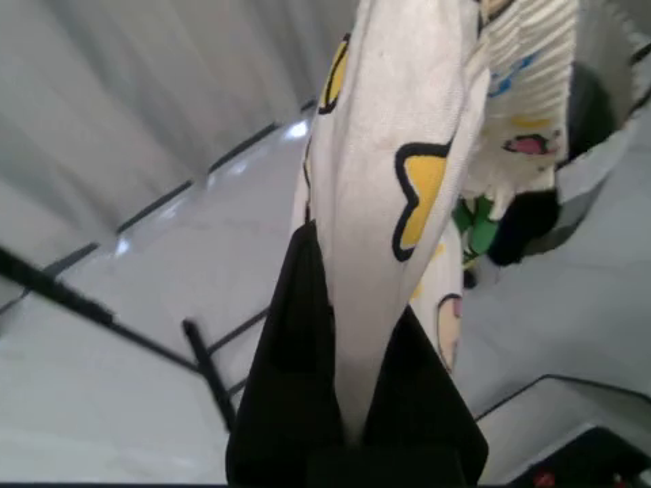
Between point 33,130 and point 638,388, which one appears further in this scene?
point 33,130

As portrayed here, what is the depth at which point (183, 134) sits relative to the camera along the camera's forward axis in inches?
56.78

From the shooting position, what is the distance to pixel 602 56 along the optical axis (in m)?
0.959

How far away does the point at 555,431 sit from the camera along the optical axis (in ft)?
2.435

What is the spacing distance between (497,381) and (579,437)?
1.022 ft

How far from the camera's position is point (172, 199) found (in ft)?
5.103

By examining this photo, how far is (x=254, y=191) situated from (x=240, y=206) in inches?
2.81

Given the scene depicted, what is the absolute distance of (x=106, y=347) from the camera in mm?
1338

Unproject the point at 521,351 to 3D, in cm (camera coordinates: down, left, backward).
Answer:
(25.5, -45.8, -106.1)

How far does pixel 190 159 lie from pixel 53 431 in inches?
37.76

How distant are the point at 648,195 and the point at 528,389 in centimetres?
71.7

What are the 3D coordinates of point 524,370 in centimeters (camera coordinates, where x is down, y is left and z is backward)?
(29.3, -45.5, -103.9)

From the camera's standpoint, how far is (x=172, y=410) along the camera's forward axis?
3.901 ft

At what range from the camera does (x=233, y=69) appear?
140.7cm

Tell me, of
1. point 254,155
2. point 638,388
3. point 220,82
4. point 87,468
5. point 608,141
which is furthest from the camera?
point 254,155

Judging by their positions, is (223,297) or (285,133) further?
(285,133)

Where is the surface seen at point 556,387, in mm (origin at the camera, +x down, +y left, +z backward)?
(244, -392, -770)

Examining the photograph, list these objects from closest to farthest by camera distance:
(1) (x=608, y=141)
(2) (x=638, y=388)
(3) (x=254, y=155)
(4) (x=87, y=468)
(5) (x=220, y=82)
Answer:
(1) (x=608, y=141)
(2) (x=638, y=388)
(4) (x=87, y=468)
(5) (x=220, y=82)
(3) (x=254, y=155)

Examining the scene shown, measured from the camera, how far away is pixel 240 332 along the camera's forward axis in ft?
4.103

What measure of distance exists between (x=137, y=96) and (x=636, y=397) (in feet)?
4.524

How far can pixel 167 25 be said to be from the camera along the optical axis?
1.196 m

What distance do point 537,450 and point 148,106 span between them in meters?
1.307
